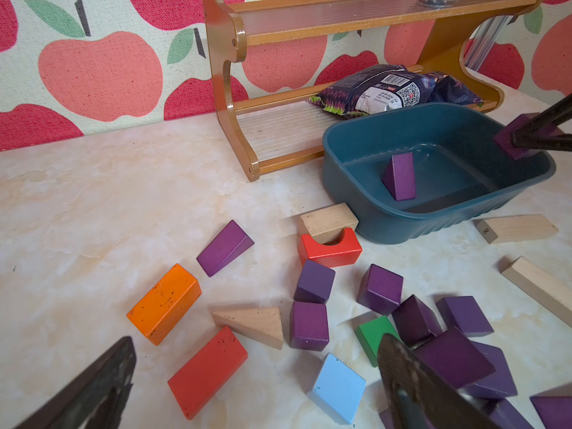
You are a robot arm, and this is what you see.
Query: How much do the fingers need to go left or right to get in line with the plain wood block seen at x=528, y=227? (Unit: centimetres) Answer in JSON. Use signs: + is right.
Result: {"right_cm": 31.9}
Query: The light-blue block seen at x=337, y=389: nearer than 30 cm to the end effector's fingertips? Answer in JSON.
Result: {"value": true}
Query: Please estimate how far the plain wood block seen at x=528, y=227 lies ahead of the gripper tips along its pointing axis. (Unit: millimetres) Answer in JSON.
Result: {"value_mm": 177}
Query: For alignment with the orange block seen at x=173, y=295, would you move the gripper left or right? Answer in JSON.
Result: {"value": "left"}
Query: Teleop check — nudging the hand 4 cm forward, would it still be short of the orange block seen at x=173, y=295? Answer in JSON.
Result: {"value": true}
